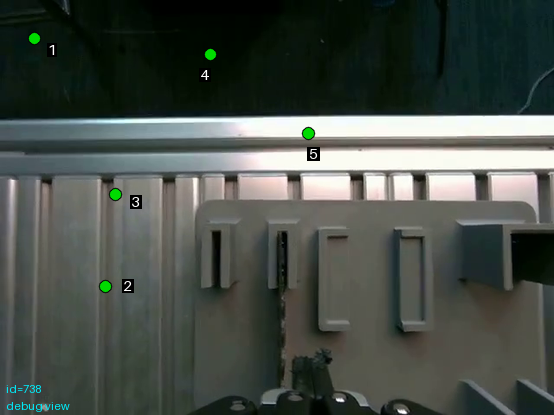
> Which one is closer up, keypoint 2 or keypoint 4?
Keypoint 2
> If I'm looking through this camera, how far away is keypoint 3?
8.4 inches
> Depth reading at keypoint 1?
41.7 inches
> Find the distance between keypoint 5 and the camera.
8.5 inches
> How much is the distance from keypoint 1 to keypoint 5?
49.1 inches
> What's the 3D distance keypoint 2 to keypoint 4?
38.8 inches
